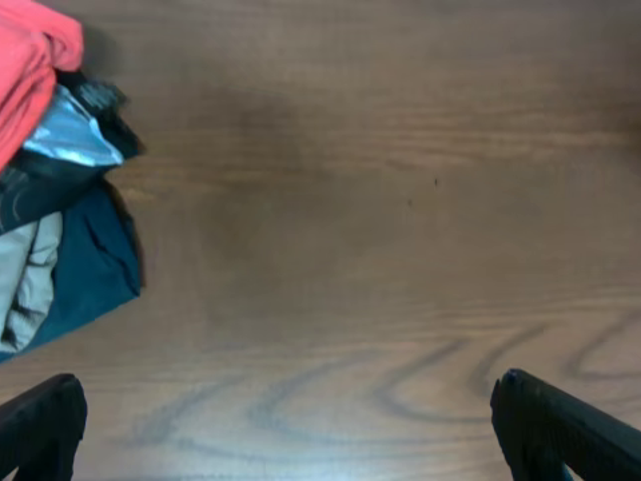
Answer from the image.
[request] How far into the scene is the point at (390,140), counting from the camera? Report lengths in millimeters. Roughly is fine.
[reply] About 473 mm.
[request] the camera and the point at (179,290) more than 300 mm apart? True or false?
[reply] True.
[request] Between the point at (14,246) and the point at (370,126), which is further from where the shot was taken?
[reply] The point at (370,126).
[request] how far between the point at (144,165) and the point at (390,140)
Report lengths in millimeters. Roughly is fine.
[reply] About 259 mm.
[request] How far do you reckon the point at (179,290) is from the point at (370,126)? Report lengths in millimeters. Roughly is fine.
[reply] About 264 mm.
